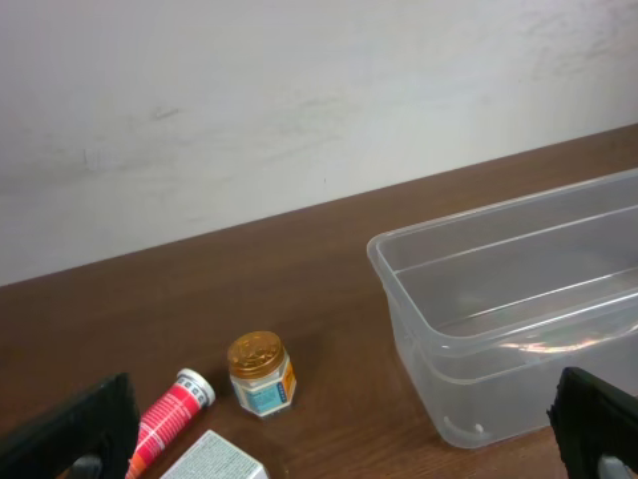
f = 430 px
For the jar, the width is 4.3cm.
